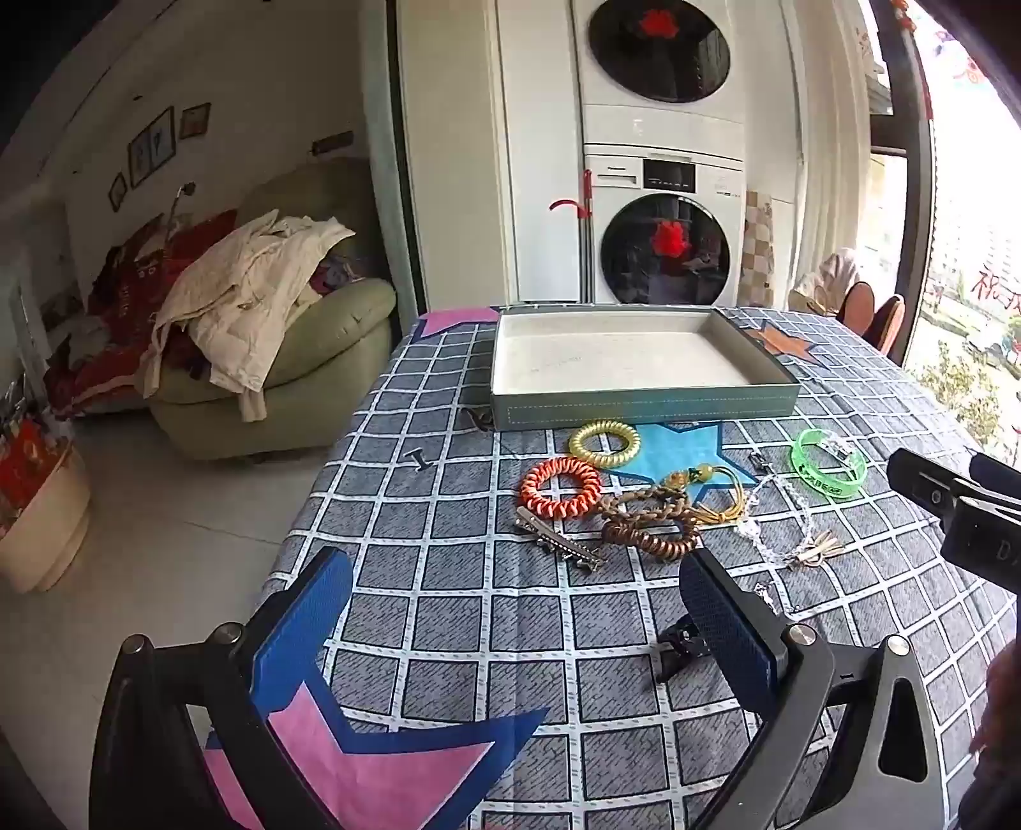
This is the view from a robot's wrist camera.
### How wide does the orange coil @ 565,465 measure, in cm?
5.5 cm.

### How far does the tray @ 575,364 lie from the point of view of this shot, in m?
0.415 m.

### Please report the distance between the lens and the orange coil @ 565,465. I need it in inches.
11.1 in.

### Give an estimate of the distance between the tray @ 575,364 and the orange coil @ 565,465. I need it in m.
0.167 m.

